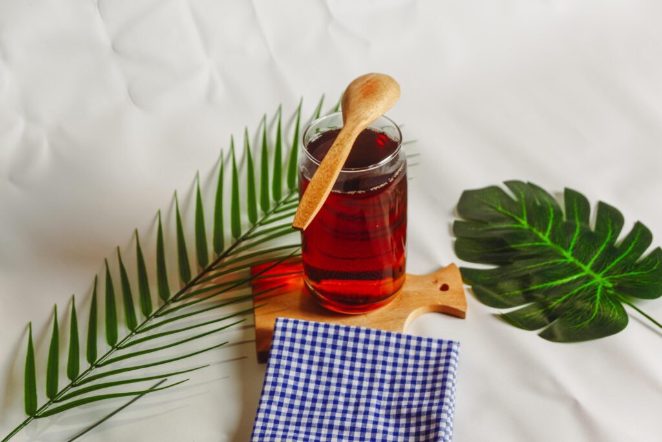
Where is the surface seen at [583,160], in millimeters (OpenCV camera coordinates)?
(313, -75, 960)

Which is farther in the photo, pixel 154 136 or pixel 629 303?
pixel 154 136

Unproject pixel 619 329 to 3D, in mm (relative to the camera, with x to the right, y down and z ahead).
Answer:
(284, 107, 762)

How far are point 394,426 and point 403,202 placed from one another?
0.66ft

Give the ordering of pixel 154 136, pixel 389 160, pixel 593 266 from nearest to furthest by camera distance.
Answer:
pixel 389 160 < pixel 593 266 < pixel 154 136

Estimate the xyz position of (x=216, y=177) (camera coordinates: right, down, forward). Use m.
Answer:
(-0.14, -0.05, 0.95)

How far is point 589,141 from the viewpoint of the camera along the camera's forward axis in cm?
99

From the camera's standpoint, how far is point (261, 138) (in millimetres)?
991

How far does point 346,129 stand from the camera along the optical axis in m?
0.64

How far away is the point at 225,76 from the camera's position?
1022mm

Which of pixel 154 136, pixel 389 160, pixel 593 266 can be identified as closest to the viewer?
pixel 389 160

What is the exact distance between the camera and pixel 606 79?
1.07 m

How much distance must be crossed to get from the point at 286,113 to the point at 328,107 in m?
0.06

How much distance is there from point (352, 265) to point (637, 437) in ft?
0.96

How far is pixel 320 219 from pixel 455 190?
277mm

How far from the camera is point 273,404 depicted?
2.21 feet

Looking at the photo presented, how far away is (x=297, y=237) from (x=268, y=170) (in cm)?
10

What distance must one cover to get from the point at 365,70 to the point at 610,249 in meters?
0.41

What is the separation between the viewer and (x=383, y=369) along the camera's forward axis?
0.70 meters

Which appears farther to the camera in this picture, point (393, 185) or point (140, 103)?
point (140, 103)

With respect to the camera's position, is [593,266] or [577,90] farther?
[577,90]

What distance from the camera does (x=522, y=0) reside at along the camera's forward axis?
1.11 metres

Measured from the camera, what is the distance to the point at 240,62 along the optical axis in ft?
3.38
